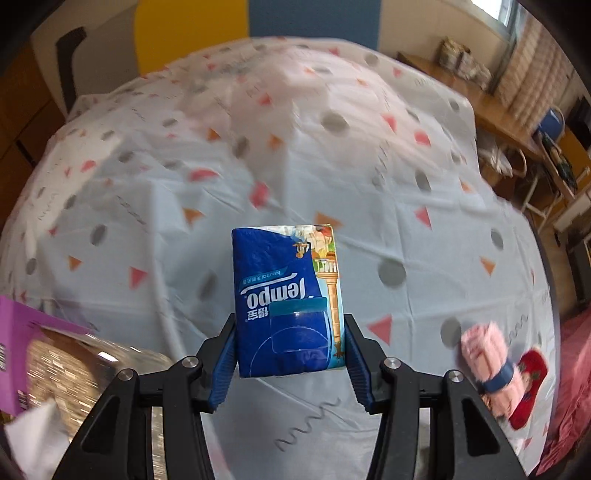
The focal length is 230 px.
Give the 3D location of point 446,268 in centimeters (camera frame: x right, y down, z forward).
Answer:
(17.2, 1.2, 20.8)

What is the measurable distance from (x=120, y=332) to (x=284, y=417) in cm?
18.1

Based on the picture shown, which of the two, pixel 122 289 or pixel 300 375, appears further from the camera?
pixel 122 289

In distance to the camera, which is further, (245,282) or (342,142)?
(342,142)

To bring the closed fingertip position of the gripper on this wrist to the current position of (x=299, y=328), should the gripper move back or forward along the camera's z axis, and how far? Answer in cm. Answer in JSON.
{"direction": "back", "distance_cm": 3.2}

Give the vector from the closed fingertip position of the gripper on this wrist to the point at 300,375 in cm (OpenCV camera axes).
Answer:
(0.8, 6.3, 4.4)

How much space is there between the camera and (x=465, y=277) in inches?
8.06

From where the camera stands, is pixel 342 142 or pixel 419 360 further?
pixel 342 142

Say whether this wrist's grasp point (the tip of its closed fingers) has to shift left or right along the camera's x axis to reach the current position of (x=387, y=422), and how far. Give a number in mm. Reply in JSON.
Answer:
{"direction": "right", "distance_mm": 28}

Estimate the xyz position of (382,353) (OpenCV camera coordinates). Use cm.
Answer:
(3.8, 4.0, 8.2)

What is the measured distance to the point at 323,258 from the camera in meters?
0.11

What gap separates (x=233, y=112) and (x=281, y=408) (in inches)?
15.51

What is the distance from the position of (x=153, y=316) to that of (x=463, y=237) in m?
0.36

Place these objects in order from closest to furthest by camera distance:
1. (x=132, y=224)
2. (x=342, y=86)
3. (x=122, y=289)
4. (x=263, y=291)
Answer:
1. (x=263, y=291)
2. (x=122, y=289)
3. (x=132, y=224)
4. (x=342, y=86)

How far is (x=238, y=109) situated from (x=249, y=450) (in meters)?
0.43

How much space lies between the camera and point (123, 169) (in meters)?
0.27

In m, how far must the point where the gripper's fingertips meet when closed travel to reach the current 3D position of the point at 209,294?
0.09

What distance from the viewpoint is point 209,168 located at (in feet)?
0.86

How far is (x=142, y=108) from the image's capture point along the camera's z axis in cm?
34.8

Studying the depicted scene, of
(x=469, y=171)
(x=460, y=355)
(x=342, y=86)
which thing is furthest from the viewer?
(x=469, y=171)

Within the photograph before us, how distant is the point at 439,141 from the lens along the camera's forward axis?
27.8cm

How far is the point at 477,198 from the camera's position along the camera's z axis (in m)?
0.25

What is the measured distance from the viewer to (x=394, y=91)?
1.120 feet

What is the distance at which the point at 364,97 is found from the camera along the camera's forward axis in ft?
0.81

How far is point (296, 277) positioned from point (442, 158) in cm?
33.1

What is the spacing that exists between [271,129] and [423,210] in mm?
203

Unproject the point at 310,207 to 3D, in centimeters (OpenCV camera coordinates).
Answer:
(1.9, -4.8, 21.1)
